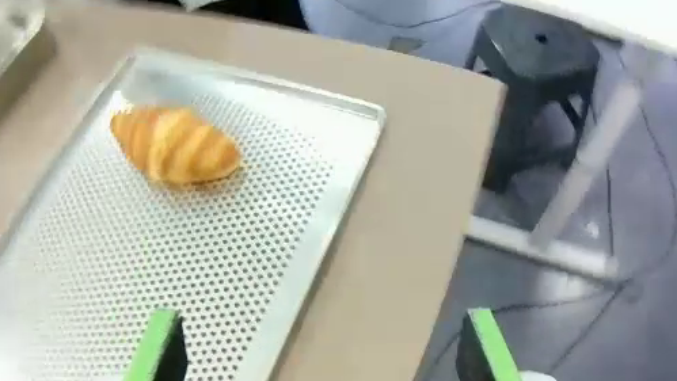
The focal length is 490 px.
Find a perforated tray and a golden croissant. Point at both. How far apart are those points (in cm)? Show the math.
Perforated tray: pixel (106, 247), depth ≈ 41.6 cm
Golden croissant: pixel (168, 143), depth ≈ 41.2 cm
Difference across the image ≈ 11.3 cm
Depth difference = 41.6 − 41.2 = 0.4 cm
Straight-line distance = √(difference across the image² + depth difference²) = √(11.3² + 0.4²) = 11.3 cm
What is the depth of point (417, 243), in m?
0.392
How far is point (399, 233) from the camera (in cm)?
39.8
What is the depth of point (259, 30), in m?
0.537
